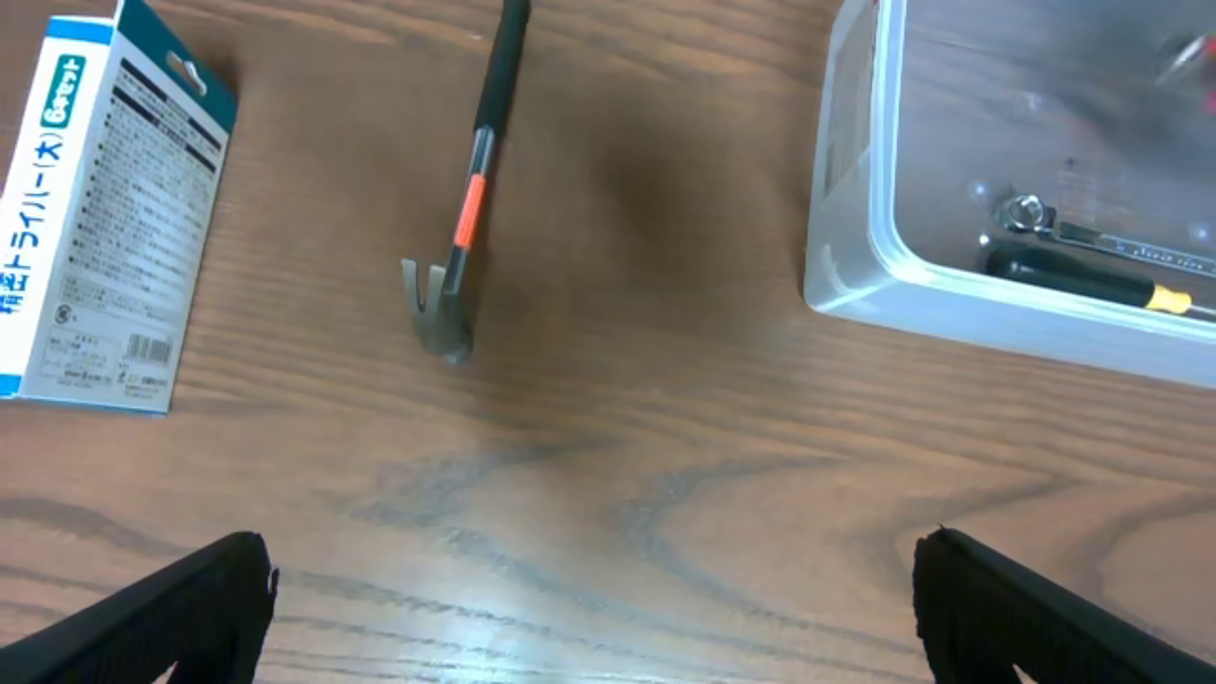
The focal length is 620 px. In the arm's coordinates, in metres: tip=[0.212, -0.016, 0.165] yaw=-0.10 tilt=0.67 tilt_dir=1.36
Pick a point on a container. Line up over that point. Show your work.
Container: at (854, 266)
Going straight down, the gripper lands at: (573, 503)
Error right in the picture: about 0.100 m
Error up in the picture: about 0.087 m
Picture right, in the arm's axes = (cos(yaw), sin(yaw)) = (cos(-0.10), sin(-0.10)) = (0.995, -0.100)
Picture up, in the arm's axes = (-sin(yaw), cos(yaw)) = (0.100, 0.995)
Move = error right * picture right + error up * picture up = 0.100 * (0.995, -0.100) + 0.087 * (0.100, 0.995) = (0.108, 0.077) m
Target = tip + move = (0.212, -0.016) + (0.108, 0.077) = (0.320, 0.061) m
Distance to move = sqrt(0.108^2 + 0.077^2) = 0.133 m
Lined up before moving (within 0.02 m)? 0.133 >= 0.02, so no
